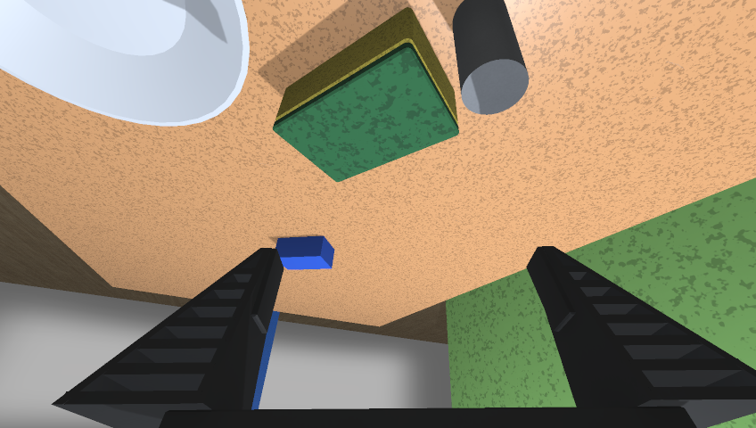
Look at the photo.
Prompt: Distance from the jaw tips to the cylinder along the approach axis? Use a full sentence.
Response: Depth-wise, along the approach, the cylinder lies in front of the fingers by 47 millimeters.

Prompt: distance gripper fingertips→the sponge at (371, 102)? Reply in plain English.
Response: Straight-line range from the fingertips to the sponge at (371, 102): 78 millimeters.

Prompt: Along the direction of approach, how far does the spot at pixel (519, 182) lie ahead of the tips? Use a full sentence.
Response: Along the gripper's pointing direction, the spot at pixel (519, 182) lies ahead of the fingertips by 125 millimeters.

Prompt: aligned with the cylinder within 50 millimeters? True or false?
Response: False.

